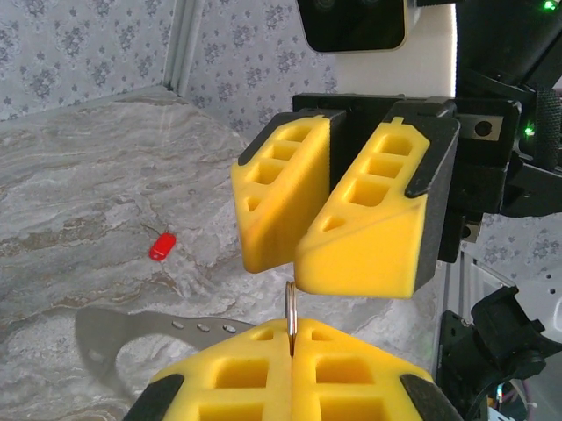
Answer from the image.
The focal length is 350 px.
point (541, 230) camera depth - 26 inches
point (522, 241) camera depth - 27 inches
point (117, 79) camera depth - 28 inches
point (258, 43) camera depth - 29 inches
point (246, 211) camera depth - 4 inches
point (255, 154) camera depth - 5 inches
